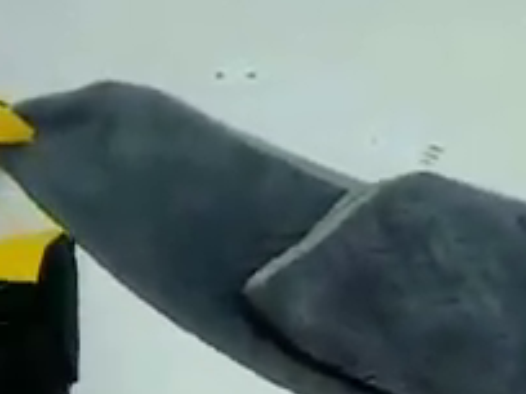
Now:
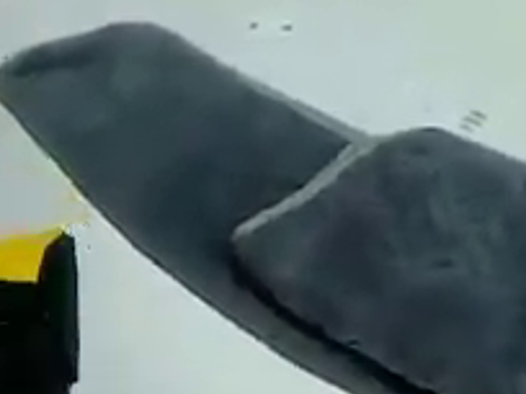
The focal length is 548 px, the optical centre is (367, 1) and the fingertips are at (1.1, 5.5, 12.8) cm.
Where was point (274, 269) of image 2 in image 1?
[291, 317]
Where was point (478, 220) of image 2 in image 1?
[477, 257]
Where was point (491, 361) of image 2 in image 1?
[502, 386]
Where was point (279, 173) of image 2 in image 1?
[280, 224]
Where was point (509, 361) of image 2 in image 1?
[519, 384]
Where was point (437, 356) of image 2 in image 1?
[451, 386]
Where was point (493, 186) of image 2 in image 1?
[489, 225]
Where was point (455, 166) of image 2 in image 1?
[450, 209]
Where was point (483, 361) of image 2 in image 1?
[495, 386]
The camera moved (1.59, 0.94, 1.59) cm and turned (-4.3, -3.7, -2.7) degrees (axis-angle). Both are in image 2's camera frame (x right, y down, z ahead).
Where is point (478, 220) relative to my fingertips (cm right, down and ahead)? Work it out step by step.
In image 1: (477, 257)
Lens distortion: too large to triangulate
Estimated depth ≈ 30.5 cm
Right of the camera ≈ 6.6 cm
Down from the camera ≈ 13.1 cm
Offset = (right, down, depth) - fingertips = (6.6, 13.1, 30.5) - (1.1, 5.5, 12.8) = (5.5, 7.6, 17.7) cm
Is that point where the fingertips would close? no
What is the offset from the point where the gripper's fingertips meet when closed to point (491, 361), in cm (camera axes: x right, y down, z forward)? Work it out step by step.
In image 1: (502, 386)
Lens distortion: too large to triangulate
Estimated depth ≈ 21.8 cm
Right of the camera ≈ 6.0 cm
Down from the camera ≈ 17.4 cm
Offset = (right, down, depth) - fingertips = (6.0, 17.4, 21.8) - (1.1, 5.5, 12.8) = (4.9, 11.9, 9.0) cm
Is that point where the fingertips would close? no
